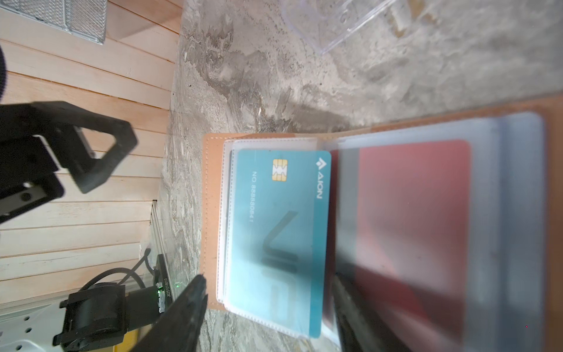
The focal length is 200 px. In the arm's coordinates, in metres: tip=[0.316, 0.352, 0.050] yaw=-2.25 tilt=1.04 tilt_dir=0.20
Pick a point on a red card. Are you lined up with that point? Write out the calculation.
Red card: pixel (411, 228)
Going straight down, the gripper lands at: (273, 285)
Error right in the image: about 0.051 m
Error up in the image: about 0.029 m
Image right, in the arm's axes = (cos(yaw), sin(yaw)) = (cos(-2.25), sin(-2.25)) = (-0.628, -0.778)
Image up, in the arm's axes = (-sin(yaw), cos(yaw)) = (0.778, -0.628)
Move = error right * image right + error up * image up = 0.051 * (-0.628, -0.778) + 0.029 * (0.778, -0.628) = (-0.009, -0.058) m
Goal = tip + move = (0.316, 0.352) + (-0.009, -0.058) = (0.307, 0.294) m
Length of the move = sqrt((-0.009)^2 + (-0.058)^2) = 0.059 m
Lined up (within 0.02 m)? 0.059 >= 0.02, so no
